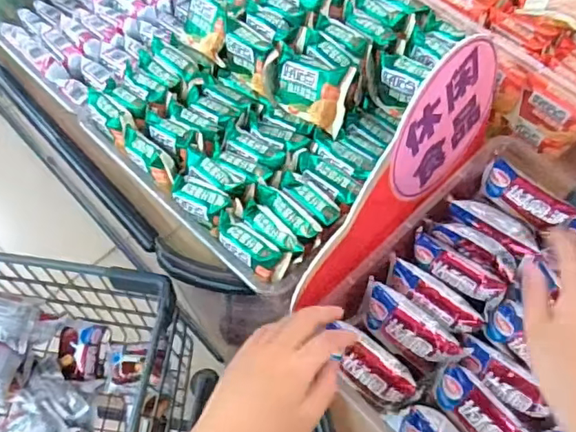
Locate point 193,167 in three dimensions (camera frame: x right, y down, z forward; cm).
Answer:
(-8.6, -4.5, 49.7)

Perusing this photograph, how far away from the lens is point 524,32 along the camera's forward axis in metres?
0.511

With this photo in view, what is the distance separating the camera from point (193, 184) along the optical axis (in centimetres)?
48.0

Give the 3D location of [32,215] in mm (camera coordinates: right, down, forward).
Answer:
(-847, -3, 1822)

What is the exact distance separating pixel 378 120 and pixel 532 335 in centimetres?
23.7

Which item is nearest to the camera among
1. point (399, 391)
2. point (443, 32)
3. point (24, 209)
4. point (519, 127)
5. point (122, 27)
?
point (399, 391)

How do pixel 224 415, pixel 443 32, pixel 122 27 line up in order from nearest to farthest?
pixel 224 415, pixel 443 32, pixel 122 27

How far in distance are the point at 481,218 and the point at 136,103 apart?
35.5 cm

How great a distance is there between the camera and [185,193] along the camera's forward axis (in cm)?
48.1

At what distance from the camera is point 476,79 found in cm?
47.0

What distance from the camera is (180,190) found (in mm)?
482

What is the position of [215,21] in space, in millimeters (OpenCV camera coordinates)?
(-73, -194, 540)

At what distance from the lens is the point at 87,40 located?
0.639 meters

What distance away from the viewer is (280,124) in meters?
0.516

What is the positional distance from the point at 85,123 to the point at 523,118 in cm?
43.6

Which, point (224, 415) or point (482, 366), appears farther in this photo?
point (482, 366)

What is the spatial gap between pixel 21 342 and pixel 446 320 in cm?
57.9

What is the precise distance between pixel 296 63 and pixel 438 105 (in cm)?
13.3

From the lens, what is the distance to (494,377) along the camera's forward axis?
1.504ft

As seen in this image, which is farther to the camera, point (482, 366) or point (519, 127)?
point (519, 127)

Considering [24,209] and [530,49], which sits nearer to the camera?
[530,49]

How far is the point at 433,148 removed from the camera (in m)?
0.480

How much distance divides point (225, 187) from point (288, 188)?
2.20 inches
